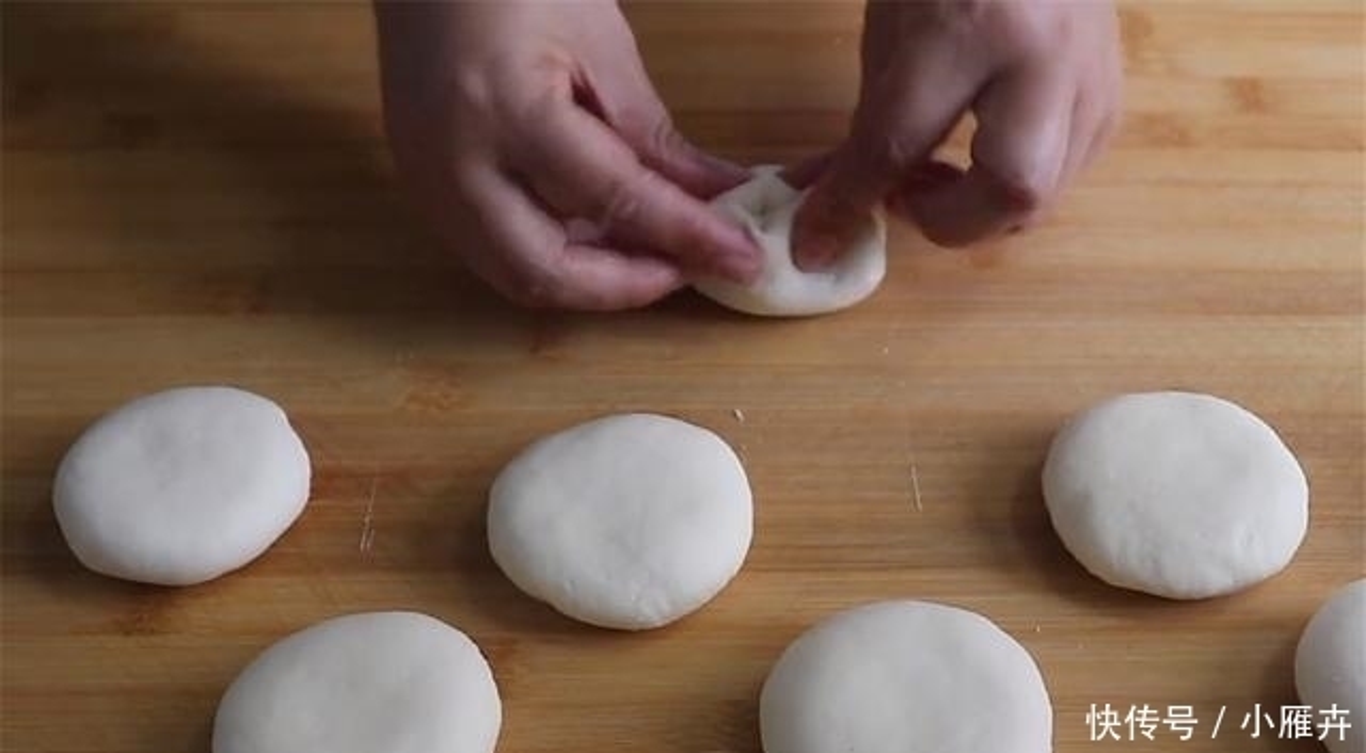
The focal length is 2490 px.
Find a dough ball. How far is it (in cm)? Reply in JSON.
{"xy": [1177, 495], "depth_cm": 66.7}
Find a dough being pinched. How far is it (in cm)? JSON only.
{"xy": [780, 267], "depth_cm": 70.7}
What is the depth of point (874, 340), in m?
0.71
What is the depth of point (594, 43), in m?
0.69
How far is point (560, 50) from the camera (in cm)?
68.4
